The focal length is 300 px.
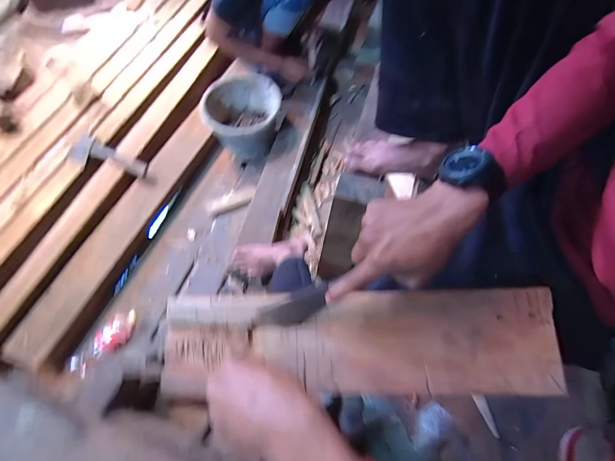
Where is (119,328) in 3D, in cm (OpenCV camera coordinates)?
(-54.8, 28.6, 88.1)

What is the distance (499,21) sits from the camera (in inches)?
14.10

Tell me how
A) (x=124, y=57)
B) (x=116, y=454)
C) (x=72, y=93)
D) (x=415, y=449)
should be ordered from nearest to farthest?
1. (x=116, y=454)
2. (x=415, y=449)
3. (x=72, y=93)
4. (x=124, y=57)

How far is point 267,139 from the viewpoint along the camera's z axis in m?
1.198

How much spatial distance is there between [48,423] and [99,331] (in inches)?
28.92

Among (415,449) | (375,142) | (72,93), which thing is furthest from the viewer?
(72,93)

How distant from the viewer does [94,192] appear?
100.8 centimetres

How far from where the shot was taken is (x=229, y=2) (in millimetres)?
986

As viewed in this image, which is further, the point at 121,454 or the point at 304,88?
the point at 304,88

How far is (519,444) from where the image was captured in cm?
83.7

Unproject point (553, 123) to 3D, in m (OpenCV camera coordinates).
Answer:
(0.237, -0.104, 0.292)

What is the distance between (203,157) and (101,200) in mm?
371

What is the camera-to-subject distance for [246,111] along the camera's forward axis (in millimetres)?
1173

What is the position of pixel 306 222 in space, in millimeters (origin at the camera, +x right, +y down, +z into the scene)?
(-2, -28, 1081)

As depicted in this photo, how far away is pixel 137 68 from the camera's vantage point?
1322 millimetres

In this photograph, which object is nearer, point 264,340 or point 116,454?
point 116,454

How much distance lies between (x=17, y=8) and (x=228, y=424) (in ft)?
7.418

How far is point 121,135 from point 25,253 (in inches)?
20.62

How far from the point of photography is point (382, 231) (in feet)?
0.978

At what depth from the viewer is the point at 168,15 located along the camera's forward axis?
1362mm

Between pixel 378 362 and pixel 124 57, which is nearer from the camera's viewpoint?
pixel 378 362

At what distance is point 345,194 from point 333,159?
0.725 m

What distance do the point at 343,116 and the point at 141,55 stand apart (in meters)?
0.925
